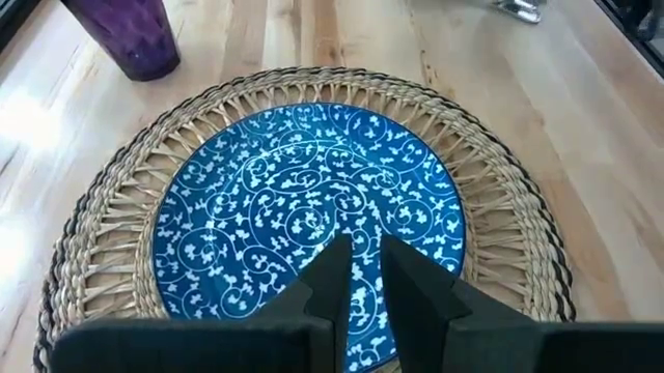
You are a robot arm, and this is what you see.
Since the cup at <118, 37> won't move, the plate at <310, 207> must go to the left in the image to meet it.
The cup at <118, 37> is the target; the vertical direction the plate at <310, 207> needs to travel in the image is up.
